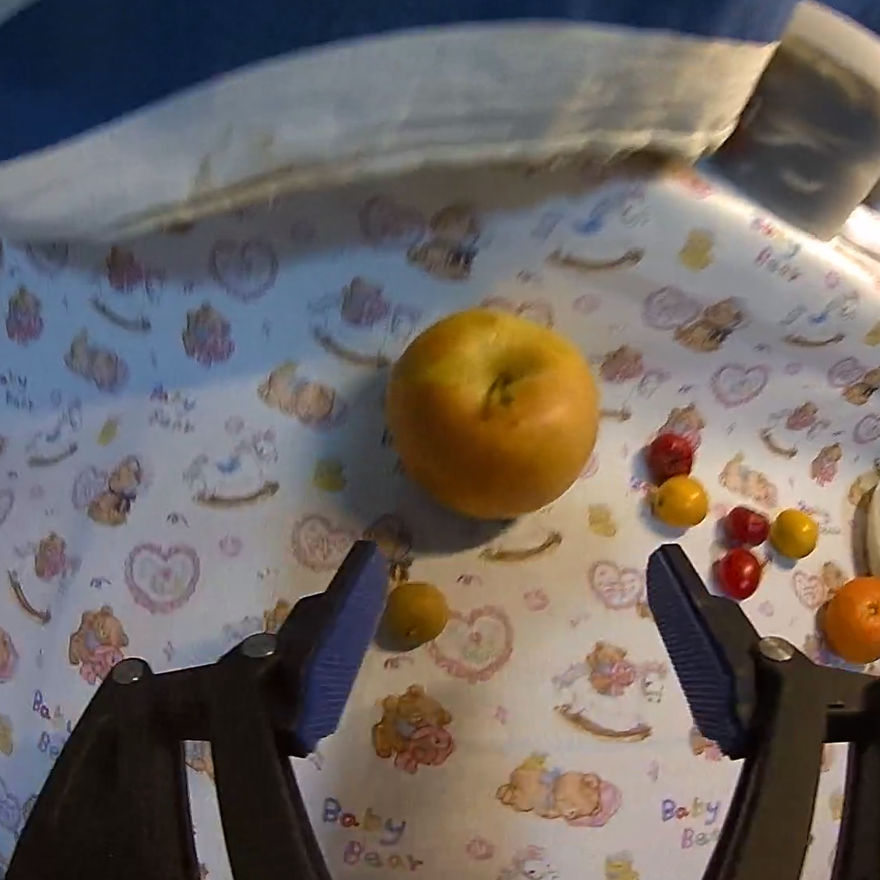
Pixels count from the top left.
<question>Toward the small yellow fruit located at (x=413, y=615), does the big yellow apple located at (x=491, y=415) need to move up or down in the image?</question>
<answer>down</answer>
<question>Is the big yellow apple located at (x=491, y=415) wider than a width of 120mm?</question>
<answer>nope</answer>
